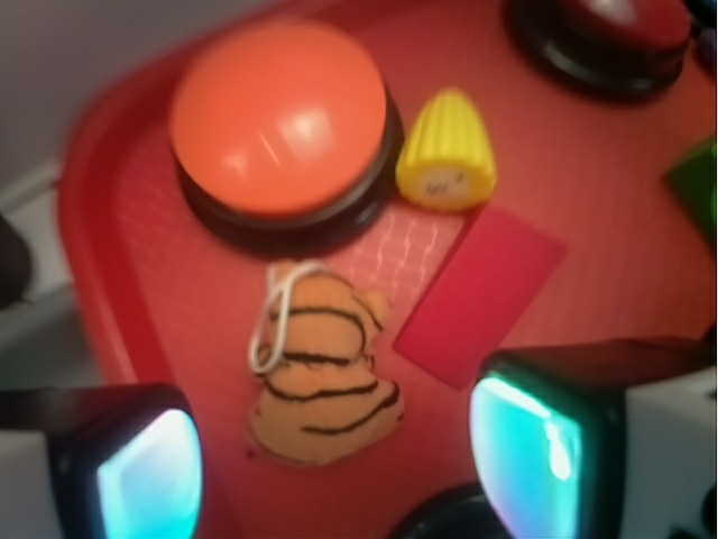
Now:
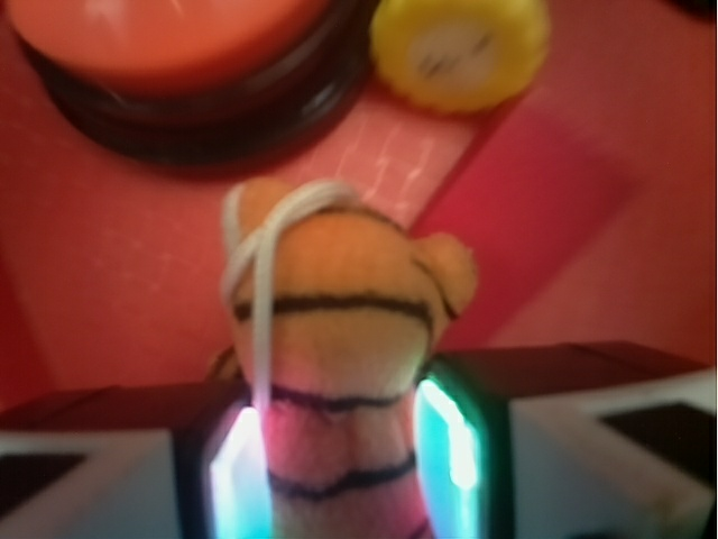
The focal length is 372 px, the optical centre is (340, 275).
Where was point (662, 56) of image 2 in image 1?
[593, 139]
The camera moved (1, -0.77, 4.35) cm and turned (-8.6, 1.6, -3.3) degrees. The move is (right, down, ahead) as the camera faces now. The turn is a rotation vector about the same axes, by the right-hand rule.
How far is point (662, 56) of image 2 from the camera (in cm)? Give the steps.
In image 1: (593, 139)
Lens distortion: too large to triangulate
Depth by eye ≈ 9.2 cm
